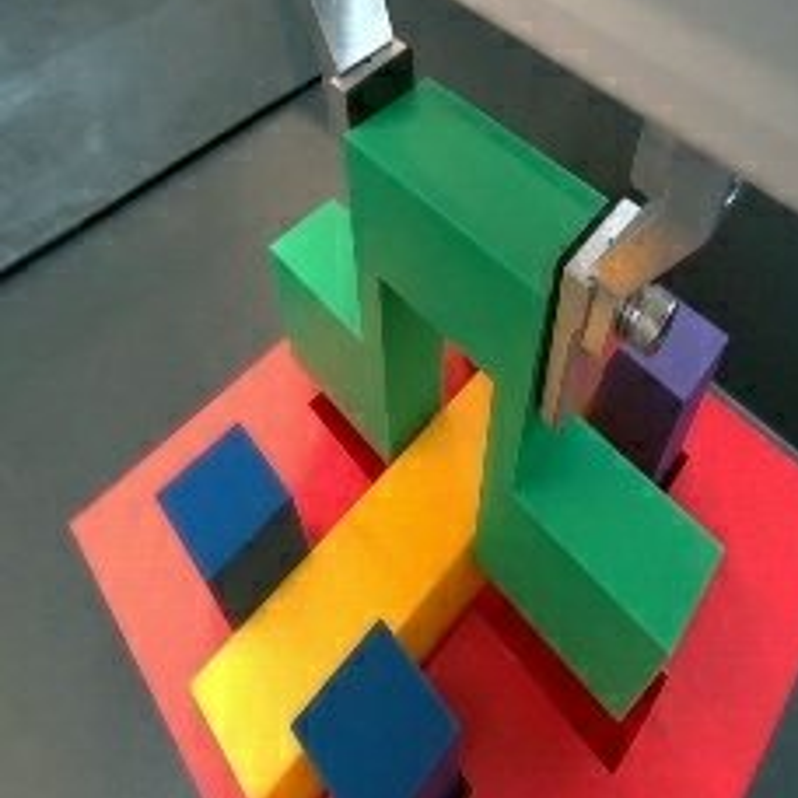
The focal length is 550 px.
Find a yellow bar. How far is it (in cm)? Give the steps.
Pixel: (404, 558)
Endpoints: (317, 548), (433, 648)
Size in pixels = √((433 - 317)² + (648 - 548)²) = 153 px
Physical size ≈ 5.0 cm
Depth = focal length · physical size / size in pixels = 550 · 5.0 / 153 = 18.0 cm
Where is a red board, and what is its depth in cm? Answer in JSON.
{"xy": [680, 789], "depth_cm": 17.4}
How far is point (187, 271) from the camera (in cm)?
36.4
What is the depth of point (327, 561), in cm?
18.0
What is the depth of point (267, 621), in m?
0.17
